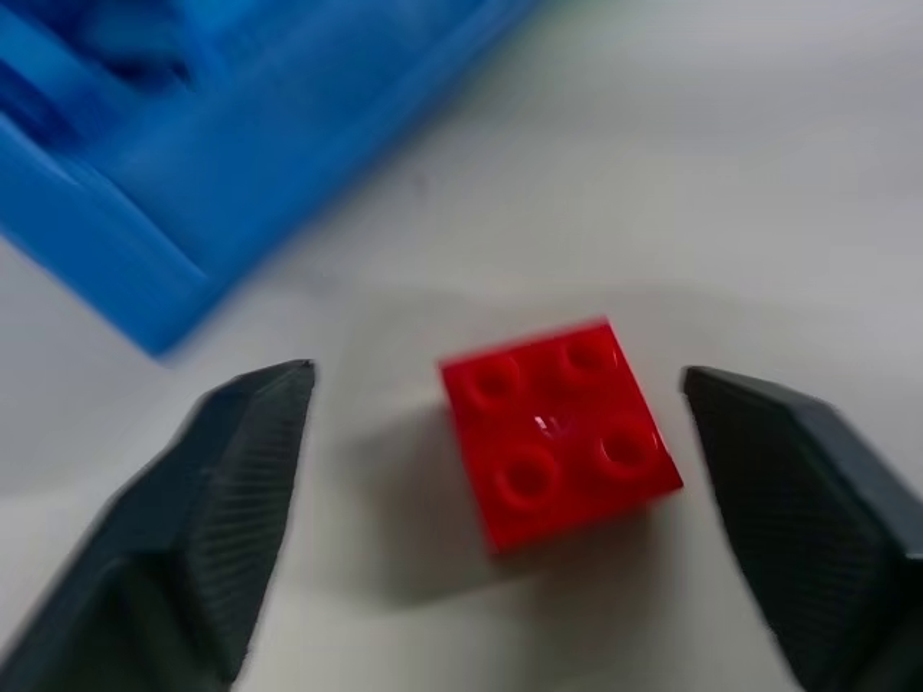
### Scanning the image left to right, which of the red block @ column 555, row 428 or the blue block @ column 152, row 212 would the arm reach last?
the red block

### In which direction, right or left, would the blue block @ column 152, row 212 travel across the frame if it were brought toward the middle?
right

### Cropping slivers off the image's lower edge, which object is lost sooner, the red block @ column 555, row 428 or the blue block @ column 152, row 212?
the red block

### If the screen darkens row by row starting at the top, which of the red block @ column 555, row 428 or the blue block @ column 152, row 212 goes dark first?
the blue block

